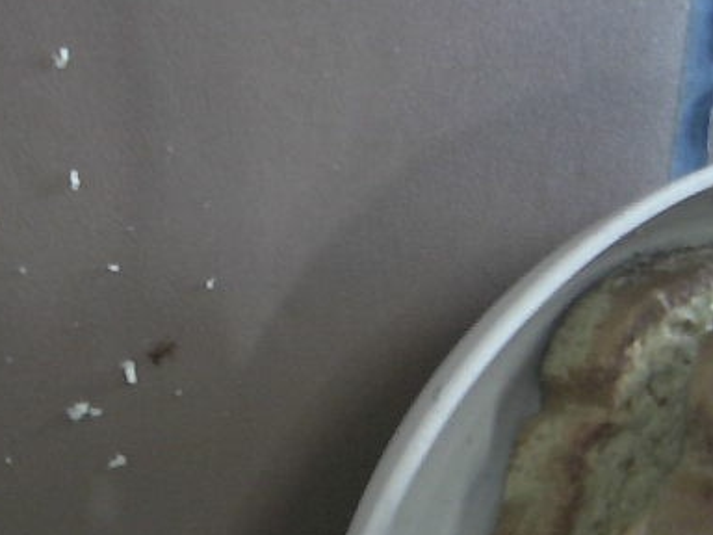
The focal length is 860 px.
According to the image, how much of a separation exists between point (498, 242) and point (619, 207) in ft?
0.097

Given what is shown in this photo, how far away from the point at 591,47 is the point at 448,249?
1.97 inches

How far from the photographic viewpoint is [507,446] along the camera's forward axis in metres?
0.164

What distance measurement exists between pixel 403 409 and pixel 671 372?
0.155 feet

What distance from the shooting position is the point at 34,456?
13.8cm

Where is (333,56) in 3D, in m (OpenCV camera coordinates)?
(-0.004, -0.037, 0.150)

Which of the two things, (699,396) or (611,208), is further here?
(611,208)

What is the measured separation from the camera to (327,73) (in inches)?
5.91

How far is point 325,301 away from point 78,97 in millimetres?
56

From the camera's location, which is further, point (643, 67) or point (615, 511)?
point (643, 67)

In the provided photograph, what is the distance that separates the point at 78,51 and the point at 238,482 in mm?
79

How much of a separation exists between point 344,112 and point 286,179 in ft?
0.052

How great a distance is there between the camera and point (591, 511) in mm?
149

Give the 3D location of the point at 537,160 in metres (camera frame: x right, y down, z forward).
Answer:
(0.035, -0.021, 0.172)

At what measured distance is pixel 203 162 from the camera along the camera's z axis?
143 millimetres

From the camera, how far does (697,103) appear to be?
18.8cm

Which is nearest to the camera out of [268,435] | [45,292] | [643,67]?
[45,292]

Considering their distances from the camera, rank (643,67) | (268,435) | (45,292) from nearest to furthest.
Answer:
(45,292) → (268,435) → (643,67)

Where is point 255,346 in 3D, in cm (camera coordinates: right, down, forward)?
(-1.8, 1.4, 15.2)

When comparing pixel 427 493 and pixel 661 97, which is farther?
pixel 661 97

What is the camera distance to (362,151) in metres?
0.155

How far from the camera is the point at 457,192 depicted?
0.542 feet

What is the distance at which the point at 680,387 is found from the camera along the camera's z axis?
5.98 inches
